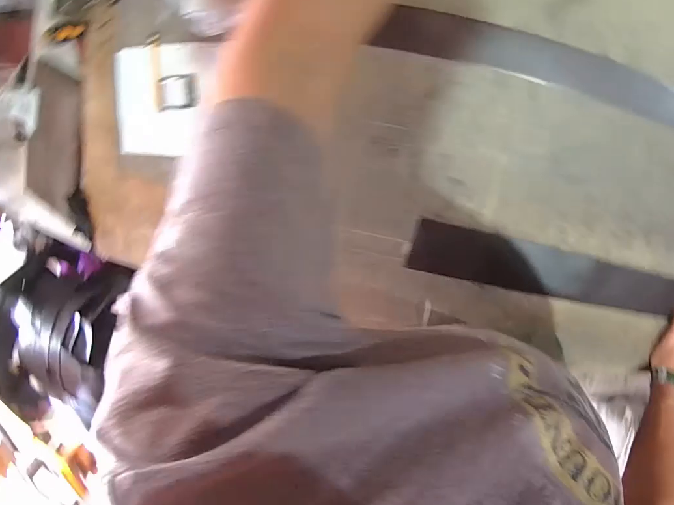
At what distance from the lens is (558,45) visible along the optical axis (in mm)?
315

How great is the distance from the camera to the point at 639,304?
0.408 metres

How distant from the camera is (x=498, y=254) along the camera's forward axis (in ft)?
1.408

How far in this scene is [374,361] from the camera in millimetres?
190

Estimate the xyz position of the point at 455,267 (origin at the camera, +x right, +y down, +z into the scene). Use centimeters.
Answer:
(13.6, 1.7, 44.9)

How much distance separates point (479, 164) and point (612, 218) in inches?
6.70

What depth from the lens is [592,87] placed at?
12.66 inches

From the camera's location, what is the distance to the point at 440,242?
0.441m

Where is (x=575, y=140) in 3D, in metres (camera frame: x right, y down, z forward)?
(0.244, -0.119, 0.351)

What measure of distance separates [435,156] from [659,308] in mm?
364

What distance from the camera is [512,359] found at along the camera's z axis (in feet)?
0.807

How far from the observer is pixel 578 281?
0.421 metres

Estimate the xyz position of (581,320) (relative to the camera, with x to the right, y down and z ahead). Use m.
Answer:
(0.313, 0.093, 0.445)

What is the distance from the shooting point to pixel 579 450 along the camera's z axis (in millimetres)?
194
